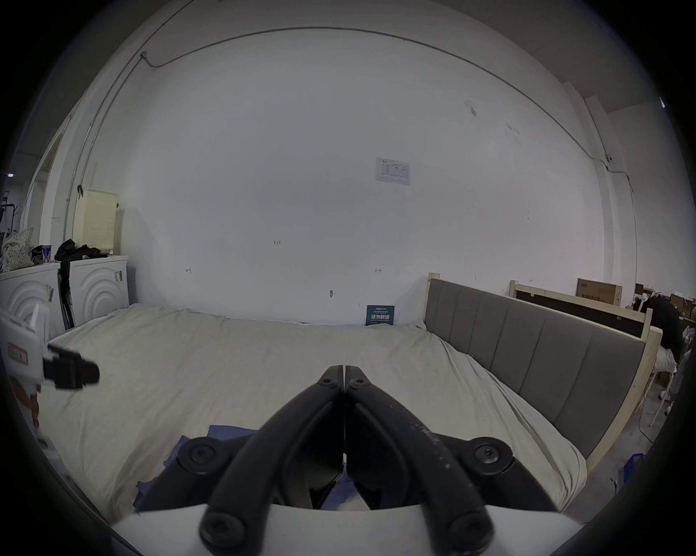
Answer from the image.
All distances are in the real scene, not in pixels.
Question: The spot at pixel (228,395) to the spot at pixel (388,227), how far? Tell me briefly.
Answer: approx 1147mm

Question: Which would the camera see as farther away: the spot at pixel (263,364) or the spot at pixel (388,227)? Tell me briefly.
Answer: I'd go with the spot at pixel (388,227).

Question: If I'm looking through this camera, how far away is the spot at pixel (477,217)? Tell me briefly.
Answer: Estimated at 1260mm.

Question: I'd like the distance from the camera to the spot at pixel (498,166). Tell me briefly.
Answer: Its depth is about 1231mm.

